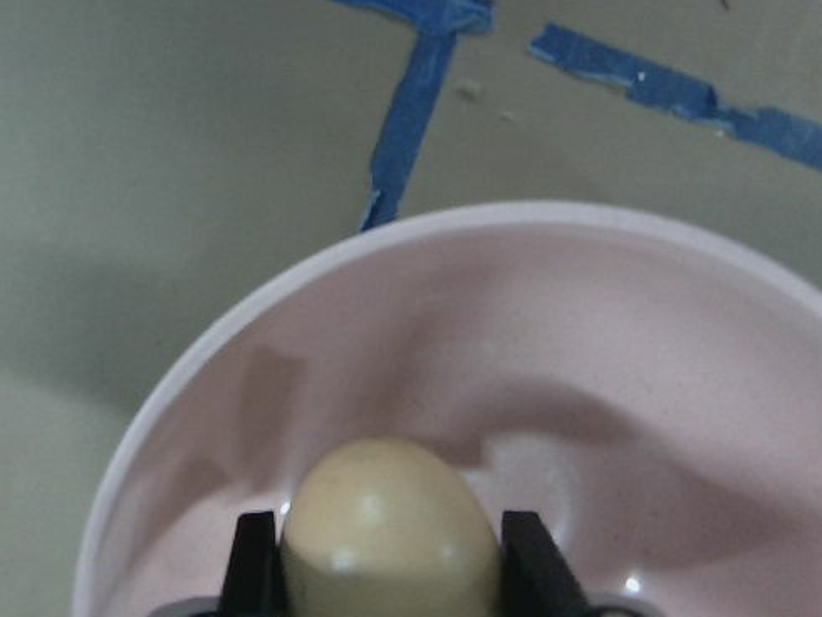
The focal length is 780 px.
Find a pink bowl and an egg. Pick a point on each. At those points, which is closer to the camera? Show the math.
Pink bowl: at (626, 376), depth ≈ 17.5 cm
Egg: at (391, 552), depth ≈ 13.5 cm
Comparison: 13.5 < 17.5
Closer to the camera: egg
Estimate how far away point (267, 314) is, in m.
0.16
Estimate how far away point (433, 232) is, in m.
0.16
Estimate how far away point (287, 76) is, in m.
0.18
